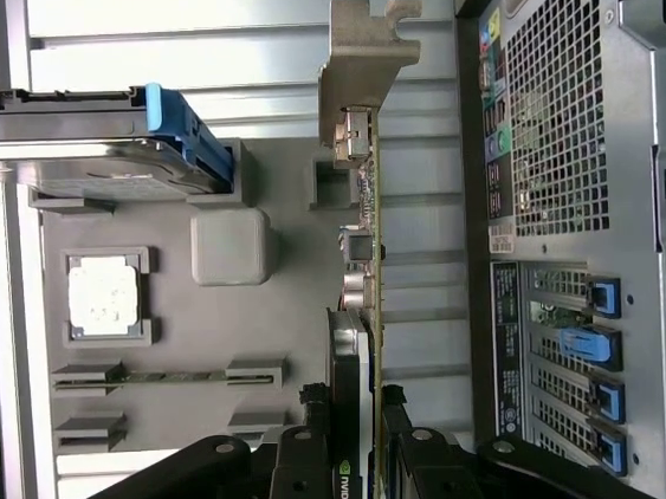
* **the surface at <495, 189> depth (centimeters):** 29.3
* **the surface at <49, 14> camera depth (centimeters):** 31.8
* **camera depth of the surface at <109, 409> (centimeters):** 30.9
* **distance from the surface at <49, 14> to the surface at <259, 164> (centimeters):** 17.9
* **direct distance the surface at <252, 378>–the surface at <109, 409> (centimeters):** 10.7
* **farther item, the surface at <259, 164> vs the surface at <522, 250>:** surface at <259, 164>
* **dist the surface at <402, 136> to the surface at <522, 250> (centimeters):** 11.5
